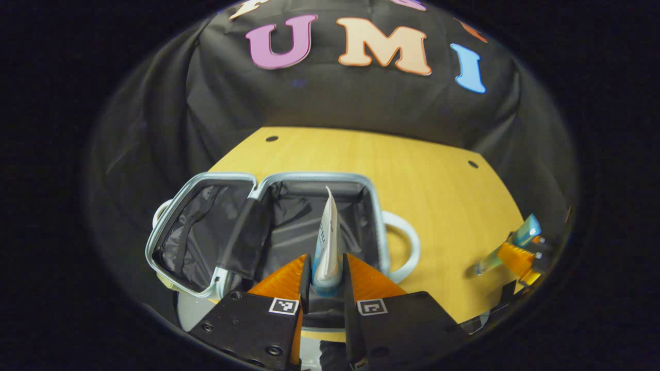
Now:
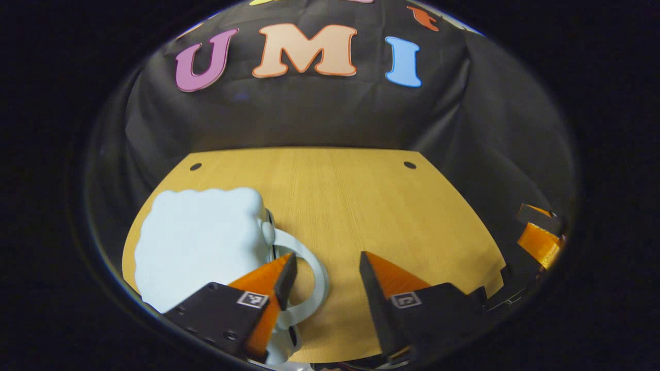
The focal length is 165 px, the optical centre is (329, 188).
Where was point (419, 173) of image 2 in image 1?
[480, 173]
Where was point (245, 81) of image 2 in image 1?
[329, 66]
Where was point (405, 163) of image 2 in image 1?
[469, 161]
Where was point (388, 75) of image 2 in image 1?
[457, 79]
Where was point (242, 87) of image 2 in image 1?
[326, 72]
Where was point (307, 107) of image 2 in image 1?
[388, 98]
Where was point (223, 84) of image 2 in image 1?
[305, 66]
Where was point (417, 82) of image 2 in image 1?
[482, 89]
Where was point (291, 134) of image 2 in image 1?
[370, 121]
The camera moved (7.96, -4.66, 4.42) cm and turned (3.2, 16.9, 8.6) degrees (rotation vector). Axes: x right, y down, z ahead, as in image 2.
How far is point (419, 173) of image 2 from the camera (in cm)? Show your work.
Match in image 1: (480, 173)
Lens distortion: too large to triangulate
Estimated depth ≈ 53.7 cm
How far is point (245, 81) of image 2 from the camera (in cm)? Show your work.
Match in image 1: (329, 66)
Lens distortion: too large to triangulate
Estimated depth ≈ 38.5 cm
